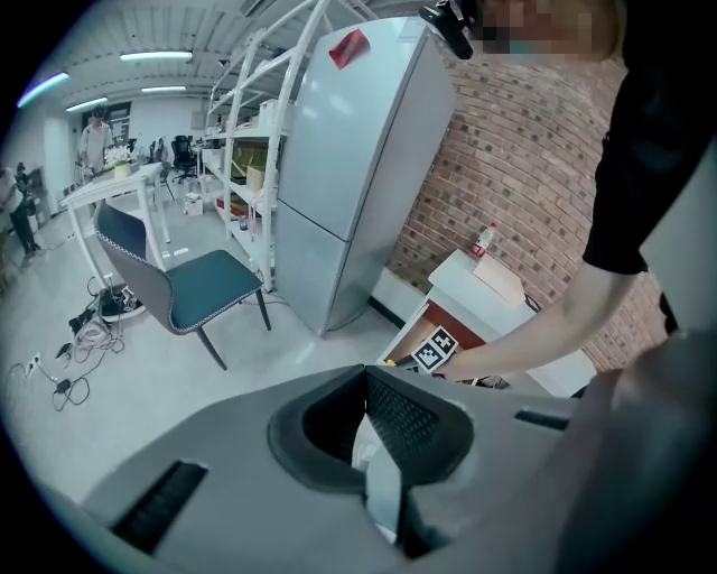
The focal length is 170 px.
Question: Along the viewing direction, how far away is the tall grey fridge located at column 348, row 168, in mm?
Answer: 505 mm

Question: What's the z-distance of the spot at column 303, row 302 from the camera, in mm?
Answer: 990 mm

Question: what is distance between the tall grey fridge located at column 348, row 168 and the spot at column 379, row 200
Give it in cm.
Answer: 18.1 cm

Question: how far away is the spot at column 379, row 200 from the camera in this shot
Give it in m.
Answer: 0.636 m

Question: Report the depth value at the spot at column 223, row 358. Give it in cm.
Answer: 72.3 cm

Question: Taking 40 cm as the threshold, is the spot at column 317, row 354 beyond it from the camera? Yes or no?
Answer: yes

